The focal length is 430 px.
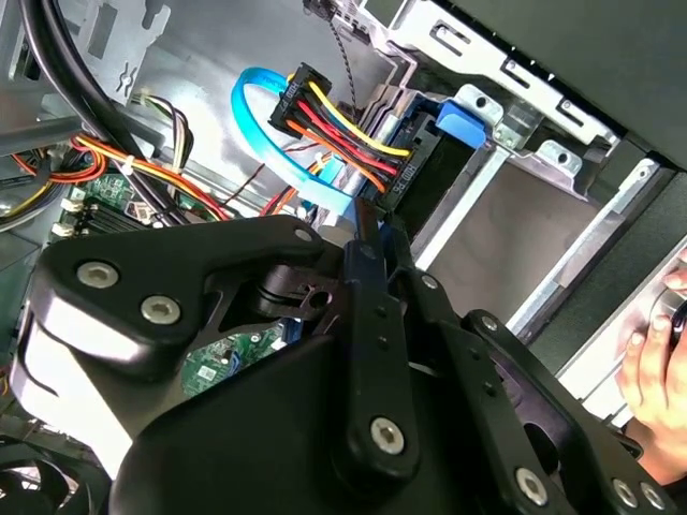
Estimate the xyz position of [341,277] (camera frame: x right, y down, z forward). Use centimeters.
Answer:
(0.0, 0.6, 10.9)

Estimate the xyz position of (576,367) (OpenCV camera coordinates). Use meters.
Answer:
(0.213, 0.102, 0.382)

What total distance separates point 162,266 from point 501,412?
69 mm

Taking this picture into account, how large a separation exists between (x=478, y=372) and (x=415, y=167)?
3.25 inches

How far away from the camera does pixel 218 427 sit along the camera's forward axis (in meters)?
0.062

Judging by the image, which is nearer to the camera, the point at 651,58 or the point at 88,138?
the point at 651,58

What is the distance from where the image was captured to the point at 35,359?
73 mm

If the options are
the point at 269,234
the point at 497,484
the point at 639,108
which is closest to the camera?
the point at 497,484

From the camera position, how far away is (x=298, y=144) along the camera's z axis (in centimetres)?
29.8

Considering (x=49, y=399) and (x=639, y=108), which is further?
(x=639, y=108)

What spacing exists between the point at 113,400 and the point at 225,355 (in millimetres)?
296

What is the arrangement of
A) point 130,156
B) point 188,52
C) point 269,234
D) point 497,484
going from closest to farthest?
point 497,484
point 269,234
point 130,156
point 188,52

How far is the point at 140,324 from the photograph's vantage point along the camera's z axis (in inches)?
2.61

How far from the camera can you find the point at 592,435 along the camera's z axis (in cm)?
8.9

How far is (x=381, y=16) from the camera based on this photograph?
12.1 cm

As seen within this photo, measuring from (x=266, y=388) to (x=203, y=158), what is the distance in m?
0.263

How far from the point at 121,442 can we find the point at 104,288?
24 millimetres

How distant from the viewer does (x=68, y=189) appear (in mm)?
292

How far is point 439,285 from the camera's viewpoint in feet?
0.408

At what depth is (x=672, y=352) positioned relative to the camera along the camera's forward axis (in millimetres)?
342

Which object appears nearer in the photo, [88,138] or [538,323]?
[538,323]

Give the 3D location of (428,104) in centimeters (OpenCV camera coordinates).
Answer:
(3.1, -5.4, 15.2)

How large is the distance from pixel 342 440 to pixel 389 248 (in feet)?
0.261
